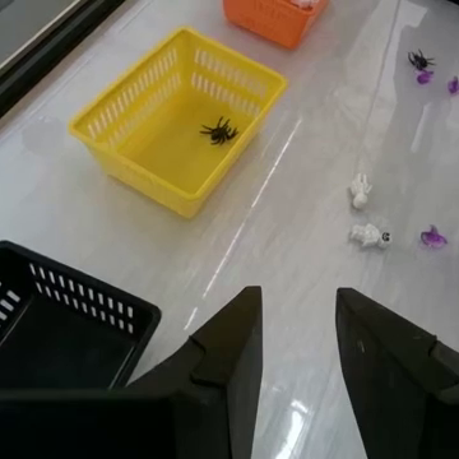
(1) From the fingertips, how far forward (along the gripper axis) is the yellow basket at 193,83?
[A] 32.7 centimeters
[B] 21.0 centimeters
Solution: [A]
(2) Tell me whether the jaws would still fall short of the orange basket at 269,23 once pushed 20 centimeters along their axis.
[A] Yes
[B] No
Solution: [A]
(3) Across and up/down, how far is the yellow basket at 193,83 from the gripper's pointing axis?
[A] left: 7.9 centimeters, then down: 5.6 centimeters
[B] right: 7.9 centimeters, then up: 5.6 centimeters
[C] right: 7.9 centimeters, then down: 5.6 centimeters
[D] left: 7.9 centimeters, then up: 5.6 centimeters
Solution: [D]
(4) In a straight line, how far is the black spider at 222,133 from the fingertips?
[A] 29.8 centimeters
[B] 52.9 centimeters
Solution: [A]
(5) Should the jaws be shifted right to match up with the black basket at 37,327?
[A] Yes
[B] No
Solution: [B]
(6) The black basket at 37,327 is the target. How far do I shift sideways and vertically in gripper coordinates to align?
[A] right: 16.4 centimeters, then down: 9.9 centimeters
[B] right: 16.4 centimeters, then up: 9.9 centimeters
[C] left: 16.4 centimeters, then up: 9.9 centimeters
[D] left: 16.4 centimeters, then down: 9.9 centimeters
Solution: [D]
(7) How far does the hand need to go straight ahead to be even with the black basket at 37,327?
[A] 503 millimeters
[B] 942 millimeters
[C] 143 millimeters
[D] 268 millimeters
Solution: [C]
